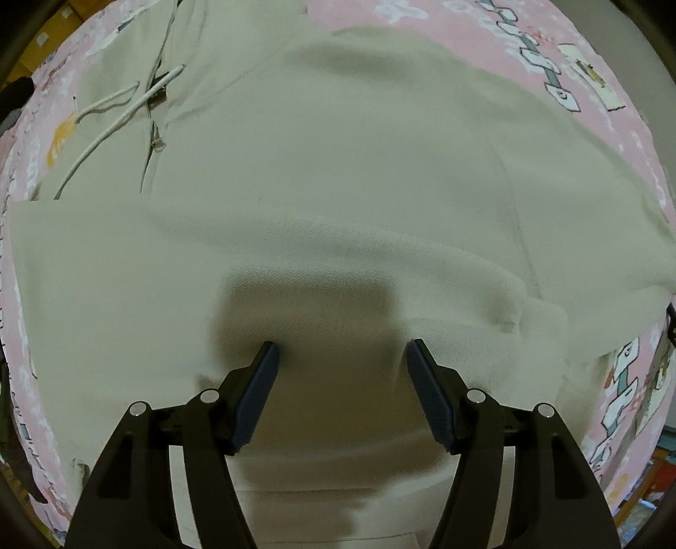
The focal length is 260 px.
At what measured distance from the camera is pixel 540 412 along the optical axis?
2.38 inches

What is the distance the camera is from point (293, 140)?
0.125 meters

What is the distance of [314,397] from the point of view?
0.393ft

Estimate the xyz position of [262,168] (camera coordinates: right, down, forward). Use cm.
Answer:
(-4.0, -5.8, 12.3)

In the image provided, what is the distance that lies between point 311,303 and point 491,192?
0.124 meters

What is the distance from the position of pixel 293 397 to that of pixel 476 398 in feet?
0.280

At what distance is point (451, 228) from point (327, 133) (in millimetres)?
84

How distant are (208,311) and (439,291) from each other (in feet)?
0.383

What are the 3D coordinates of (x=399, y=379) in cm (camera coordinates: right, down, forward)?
(3.0, 4.9, 12.2)

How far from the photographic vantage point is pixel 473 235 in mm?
129

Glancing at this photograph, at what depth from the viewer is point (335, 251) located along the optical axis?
123 mm

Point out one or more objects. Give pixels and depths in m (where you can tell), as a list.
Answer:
- pink printed bedsheet [486, 47]
- large beige hoodie [338, 178]: 0.125 m

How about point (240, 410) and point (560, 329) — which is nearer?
point (240, 410)

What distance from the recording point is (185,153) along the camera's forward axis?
0.395ft

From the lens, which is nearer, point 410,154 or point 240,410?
point 240,410

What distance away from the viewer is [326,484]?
0.379ft

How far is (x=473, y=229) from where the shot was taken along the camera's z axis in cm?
13.0
